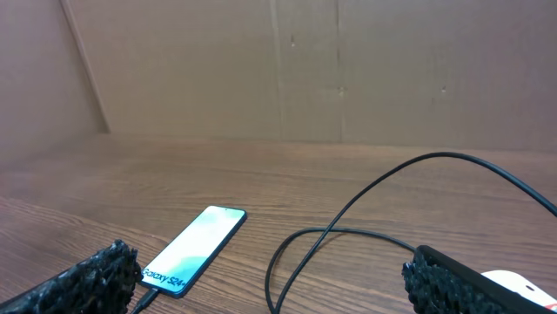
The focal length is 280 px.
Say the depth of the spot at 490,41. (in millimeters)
Roughly 464mm

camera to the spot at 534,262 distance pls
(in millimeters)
Roughly 296mm

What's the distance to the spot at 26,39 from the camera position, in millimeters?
Roughly 824mm

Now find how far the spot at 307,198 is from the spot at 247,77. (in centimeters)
Roughly 36.3cm

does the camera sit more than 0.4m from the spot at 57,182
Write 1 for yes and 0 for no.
1

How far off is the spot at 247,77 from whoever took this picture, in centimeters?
Roughly 68.4cm

